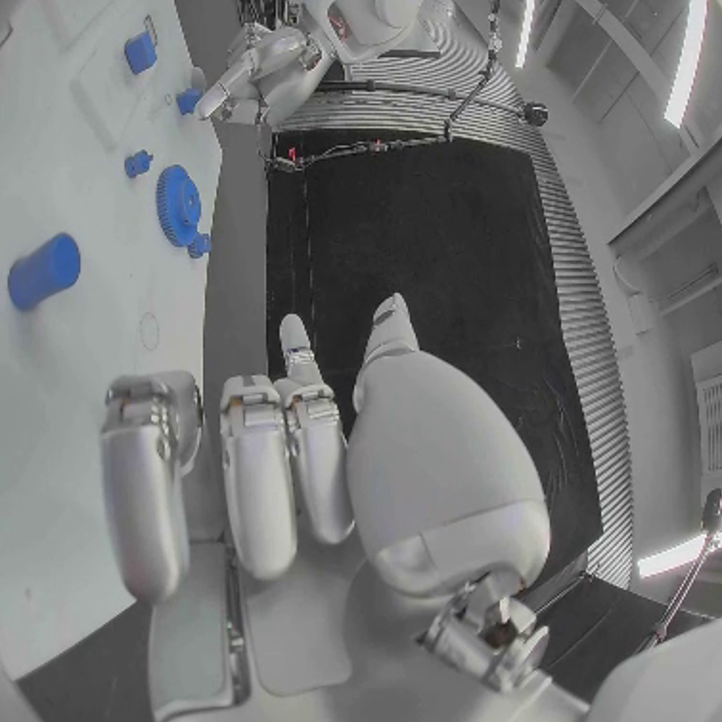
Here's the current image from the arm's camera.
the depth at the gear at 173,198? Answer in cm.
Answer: 17.0 centimetres
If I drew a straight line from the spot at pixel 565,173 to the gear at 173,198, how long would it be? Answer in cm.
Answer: 168.1 centimetres
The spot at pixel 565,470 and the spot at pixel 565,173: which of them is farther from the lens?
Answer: the spot at pixel 565,173
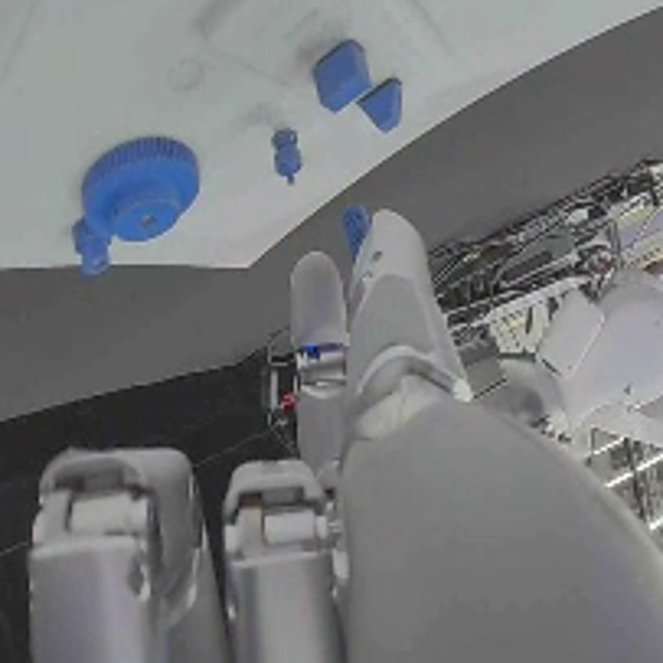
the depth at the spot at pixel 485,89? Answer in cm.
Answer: 26.6 centimetres
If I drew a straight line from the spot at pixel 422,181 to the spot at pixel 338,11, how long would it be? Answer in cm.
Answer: 23.3 centimetres
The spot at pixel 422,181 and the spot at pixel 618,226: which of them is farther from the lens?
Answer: the spot at pixel 618,226
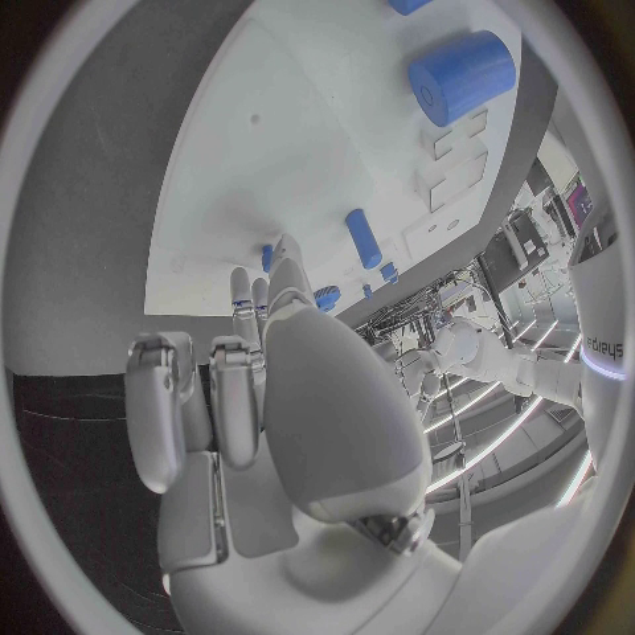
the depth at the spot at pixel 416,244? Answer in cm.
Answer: 24.0 centimetres
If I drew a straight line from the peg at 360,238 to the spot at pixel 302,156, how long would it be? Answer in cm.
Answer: 6.6 centimetres
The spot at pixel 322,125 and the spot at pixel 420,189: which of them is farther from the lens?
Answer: the spot at pixel 420,189
